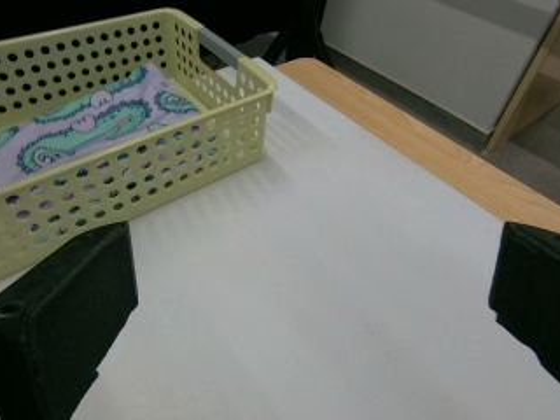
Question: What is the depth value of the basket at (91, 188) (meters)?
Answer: 0.280 m

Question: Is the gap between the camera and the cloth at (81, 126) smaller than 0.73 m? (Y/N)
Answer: Y

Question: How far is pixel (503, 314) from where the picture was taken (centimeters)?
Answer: 8.9 cm

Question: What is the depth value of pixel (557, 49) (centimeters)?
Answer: 110.1 cm

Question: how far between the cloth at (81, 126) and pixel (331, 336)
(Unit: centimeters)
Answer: 29.3 cm

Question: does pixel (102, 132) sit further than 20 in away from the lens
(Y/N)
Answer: N

